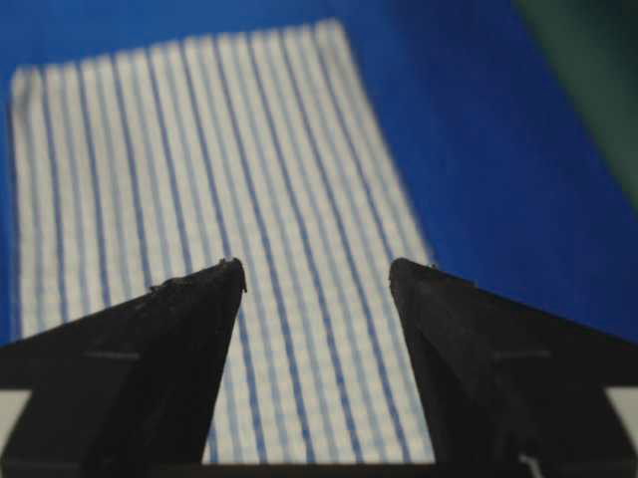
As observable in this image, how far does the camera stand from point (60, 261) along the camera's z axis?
0.43 m

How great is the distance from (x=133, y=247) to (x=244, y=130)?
4.90 inches

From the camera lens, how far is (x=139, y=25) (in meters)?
0.54

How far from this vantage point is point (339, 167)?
1.566 ft

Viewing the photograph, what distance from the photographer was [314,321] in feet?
1.36

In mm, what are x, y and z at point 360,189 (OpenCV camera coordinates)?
(33, -42, 469)

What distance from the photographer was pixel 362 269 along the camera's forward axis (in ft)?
1.43

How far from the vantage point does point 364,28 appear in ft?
1.81

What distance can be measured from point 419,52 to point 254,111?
15.2cm

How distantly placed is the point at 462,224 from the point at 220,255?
0.560 feet

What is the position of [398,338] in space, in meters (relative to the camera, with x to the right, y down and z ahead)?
(0.053, 0.057, 0.414)

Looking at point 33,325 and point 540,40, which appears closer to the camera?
point 33,325

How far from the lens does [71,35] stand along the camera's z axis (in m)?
0.53

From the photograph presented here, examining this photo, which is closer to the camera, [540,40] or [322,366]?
[322,366]

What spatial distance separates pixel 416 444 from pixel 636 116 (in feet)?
0.98

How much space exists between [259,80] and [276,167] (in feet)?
0.29

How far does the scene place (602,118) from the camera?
50.6 cm

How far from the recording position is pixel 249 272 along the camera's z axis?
1.411 feet

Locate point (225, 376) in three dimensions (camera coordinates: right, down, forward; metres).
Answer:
(-0.054, 0.078, 0.394)

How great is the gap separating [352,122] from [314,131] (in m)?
0.03
